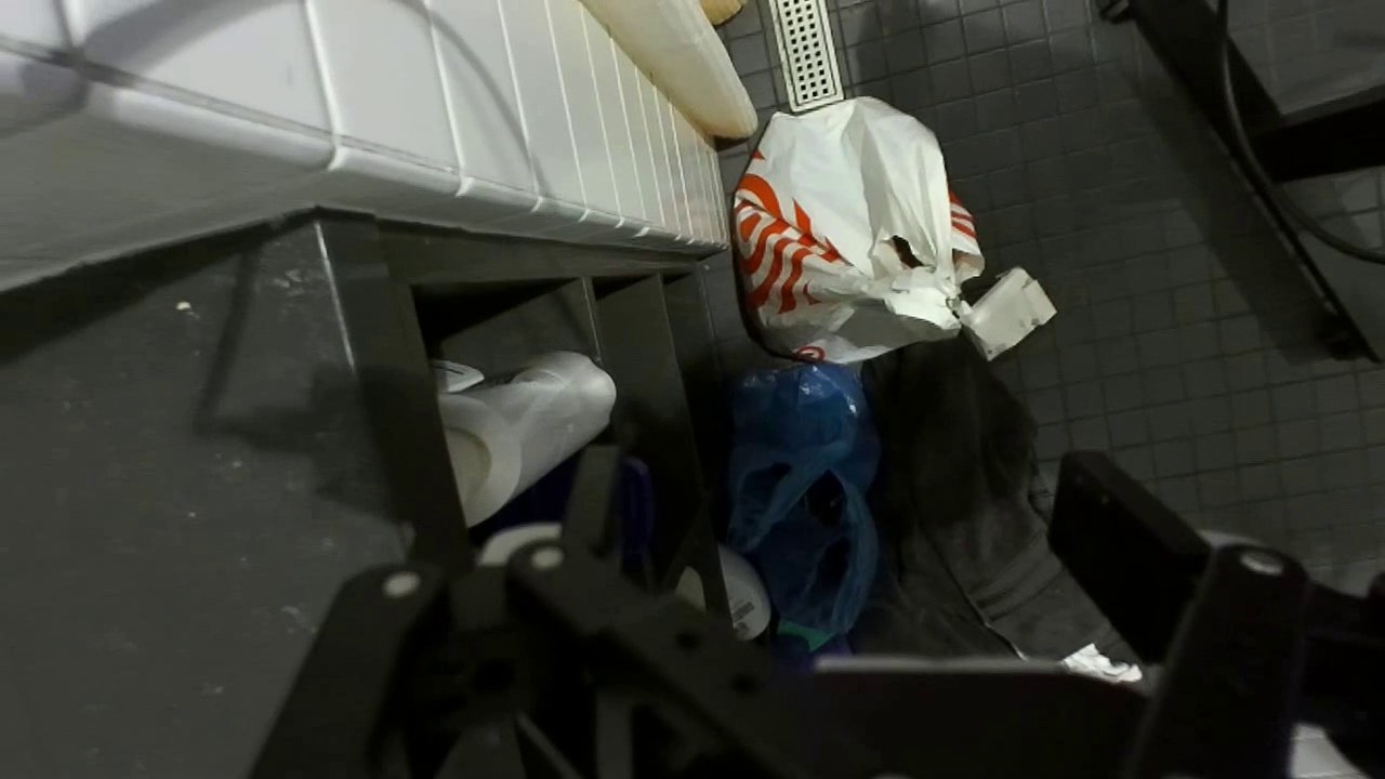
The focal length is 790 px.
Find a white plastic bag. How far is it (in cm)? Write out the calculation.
Pixel: (844, 198)
Endpoints: (829, 106), (877, 353)
Apparent size = √((877 − 829)² + (353 − 106)²) = 252 px
Physical size ≈ 33.0 cm
Depth = focal length × physical size ÷ apparent size = 790 × 33.0 ÷ 252 = 103.5 cm
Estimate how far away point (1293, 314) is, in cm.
108.8
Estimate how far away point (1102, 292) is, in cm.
111.1
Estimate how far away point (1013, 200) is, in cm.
110.2
